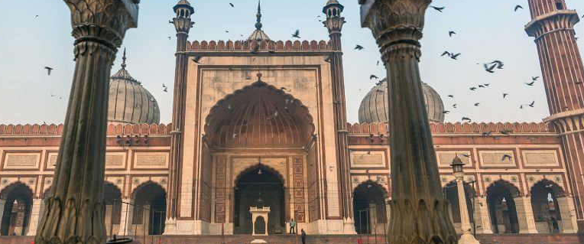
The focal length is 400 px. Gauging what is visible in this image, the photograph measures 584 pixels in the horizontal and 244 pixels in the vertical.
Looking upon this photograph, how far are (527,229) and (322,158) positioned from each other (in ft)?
38.2

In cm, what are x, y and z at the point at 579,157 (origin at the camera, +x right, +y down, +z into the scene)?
(1574, 194, 2327)

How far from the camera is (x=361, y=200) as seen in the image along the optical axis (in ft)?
89.9

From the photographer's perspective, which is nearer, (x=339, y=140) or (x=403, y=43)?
(x=403, y=43)

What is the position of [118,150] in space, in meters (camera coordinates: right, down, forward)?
(-10.20, 1.67, 22.65)

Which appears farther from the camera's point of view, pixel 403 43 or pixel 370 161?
pixel 370 161

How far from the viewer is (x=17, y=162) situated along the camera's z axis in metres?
21.7

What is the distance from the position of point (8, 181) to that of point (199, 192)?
11.0 metres

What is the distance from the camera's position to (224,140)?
25.5 m

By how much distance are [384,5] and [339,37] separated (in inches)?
836

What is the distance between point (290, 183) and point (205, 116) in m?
6.95

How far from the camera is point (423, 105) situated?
11.7 ft

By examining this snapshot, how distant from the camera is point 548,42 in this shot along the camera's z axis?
24.8 m

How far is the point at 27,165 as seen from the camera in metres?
21.7

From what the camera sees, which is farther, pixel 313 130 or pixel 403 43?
pixel 313 130

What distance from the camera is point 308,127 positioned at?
2412 cm

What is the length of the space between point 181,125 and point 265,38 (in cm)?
1346

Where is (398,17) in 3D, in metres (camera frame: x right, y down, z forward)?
(0.97, -0.96, 3.75)

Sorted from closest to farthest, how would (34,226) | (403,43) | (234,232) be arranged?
1. (403,43)
2. (34,226)
3. (234,232)

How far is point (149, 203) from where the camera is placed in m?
25.1

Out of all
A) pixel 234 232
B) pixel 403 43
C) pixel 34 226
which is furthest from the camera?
pixel 234 232

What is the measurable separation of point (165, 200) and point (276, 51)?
12.2 m

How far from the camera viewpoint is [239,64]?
2349cm
